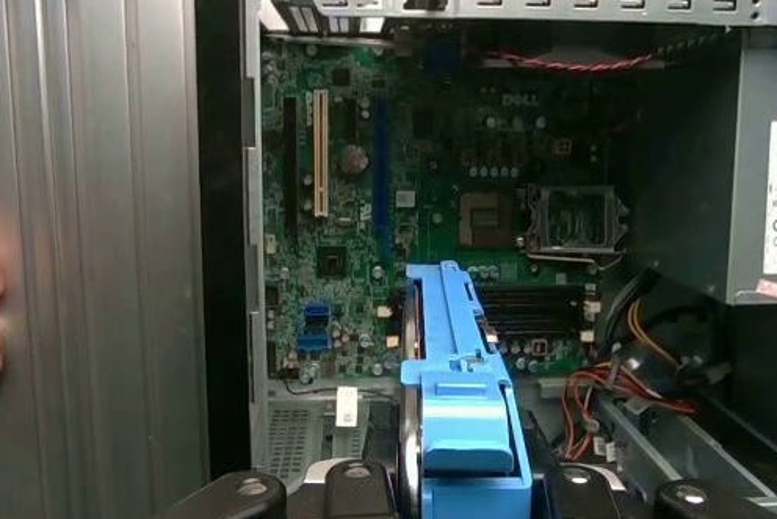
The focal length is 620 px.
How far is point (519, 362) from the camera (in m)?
0.455
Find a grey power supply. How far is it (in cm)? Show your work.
Pixel: (776, 187)
Endpoints: (750, 303), (769, 34)
Size in pixels = √((769 − 750)² + (303 − 34)²) = 270 px
Physical size ≈ 13.5 cm
Depth = focal length × physical size / size in pixels = 620 × 13.5 / 270 = 31.0 cm
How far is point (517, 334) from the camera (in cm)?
45.3
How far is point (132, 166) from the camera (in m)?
0.439
